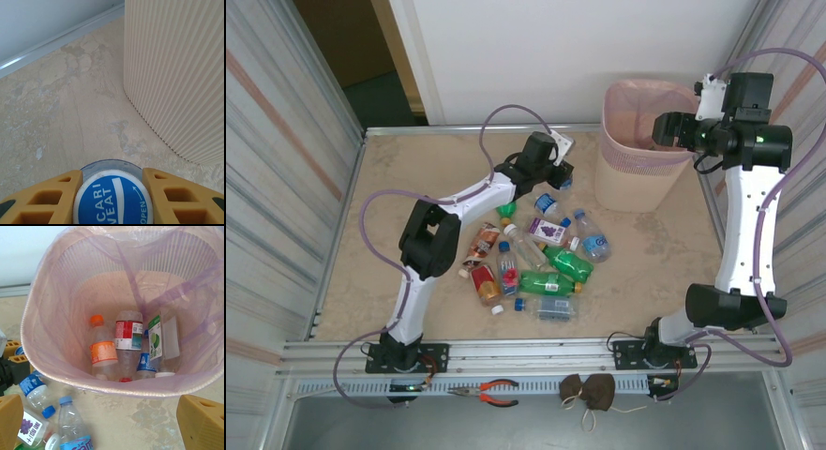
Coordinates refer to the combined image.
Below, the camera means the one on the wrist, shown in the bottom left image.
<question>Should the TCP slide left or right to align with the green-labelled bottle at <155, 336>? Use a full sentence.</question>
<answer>The side of the gripper that the green-labelled bottle at <155, 336> is on is the right.</answer>
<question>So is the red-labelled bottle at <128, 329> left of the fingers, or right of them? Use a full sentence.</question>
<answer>Relative to the gripper, the red-labelled bottle at <128, 329> is on the right.</answer>
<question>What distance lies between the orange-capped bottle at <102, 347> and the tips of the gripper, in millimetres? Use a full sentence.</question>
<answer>The gap between the jaw tips and the orange-capped bottle at <102, 347> is about 294mm.</answer>
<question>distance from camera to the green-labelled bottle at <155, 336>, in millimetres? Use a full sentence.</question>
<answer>From the viewpoint of this photo, the green-labelled bottle at <155, 336> is 397mm away.</answer>
